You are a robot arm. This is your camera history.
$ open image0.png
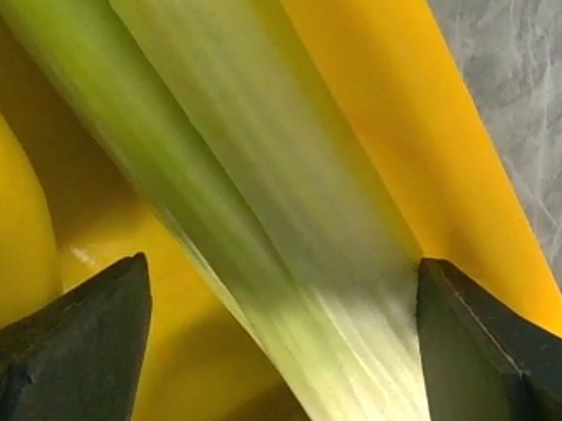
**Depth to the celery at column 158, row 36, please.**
10.7 cm.

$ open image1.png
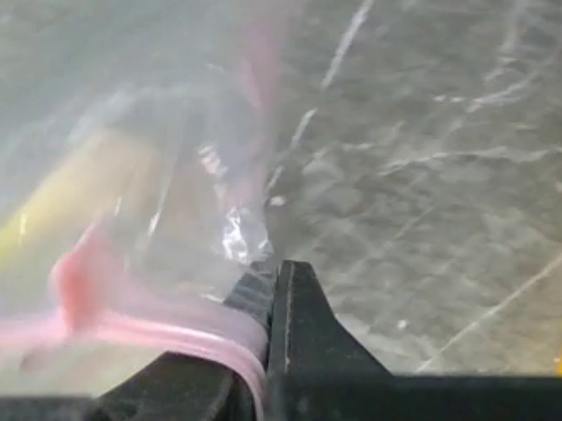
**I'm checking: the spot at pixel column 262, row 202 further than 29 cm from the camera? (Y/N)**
Y.

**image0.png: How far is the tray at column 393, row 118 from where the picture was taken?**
11.6 cm.

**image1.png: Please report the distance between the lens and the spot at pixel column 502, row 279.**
45.4 cm.

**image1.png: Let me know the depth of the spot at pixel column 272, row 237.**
47.3 cm.

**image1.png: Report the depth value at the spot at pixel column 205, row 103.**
48.0 cm.

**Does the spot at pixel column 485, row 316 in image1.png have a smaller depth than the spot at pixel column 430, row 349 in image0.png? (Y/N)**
N.

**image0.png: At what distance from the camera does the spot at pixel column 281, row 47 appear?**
11.1 cm.

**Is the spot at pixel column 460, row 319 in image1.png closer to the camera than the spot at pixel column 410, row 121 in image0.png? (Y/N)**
N.

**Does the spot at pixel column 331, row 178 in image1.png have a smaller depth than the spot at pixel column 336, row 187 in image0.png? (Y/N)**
N.

